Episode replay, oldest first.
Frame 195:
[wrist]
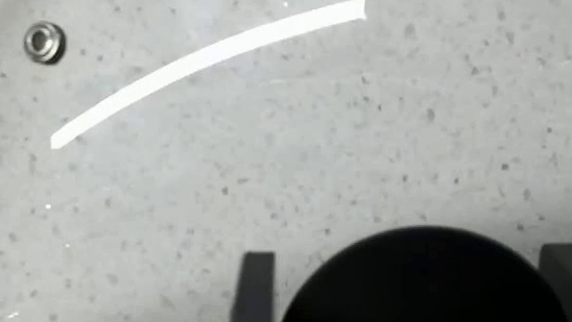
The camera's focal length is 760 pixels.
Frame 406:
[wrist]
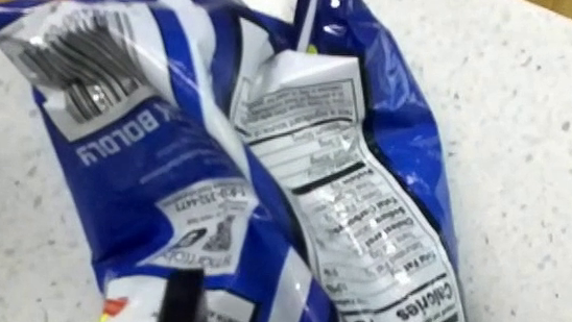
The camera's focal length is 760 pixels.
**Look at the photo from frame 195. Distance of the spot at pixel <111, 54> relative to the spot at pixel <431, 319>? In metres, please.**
Estimated: 0.122 m.

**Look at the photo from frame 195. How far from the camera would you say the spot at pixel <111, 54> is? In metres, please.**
Estimated at 0.217 m.

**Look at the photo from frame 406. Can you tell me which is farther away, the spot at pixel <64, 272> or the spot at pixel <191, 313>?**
The spot at pixel <64, 272>, I'd say.

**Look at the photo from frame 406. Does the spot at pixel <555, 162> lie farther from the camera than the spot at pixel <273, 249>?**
Yes

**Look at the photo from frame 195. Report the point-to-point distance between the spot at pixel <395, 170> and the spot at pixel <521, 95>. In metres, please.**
Around 0.042 m.

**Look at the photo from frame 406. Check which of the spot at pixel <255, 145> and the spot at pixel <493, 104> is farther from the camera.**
I'd go with the spot at pixel <493, 104>.

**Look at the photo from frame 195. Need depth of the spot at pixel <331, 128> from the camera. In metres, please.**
0.223 m.

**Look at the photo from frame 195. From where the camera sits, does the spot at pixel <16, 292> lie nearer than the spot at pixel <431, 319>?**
No

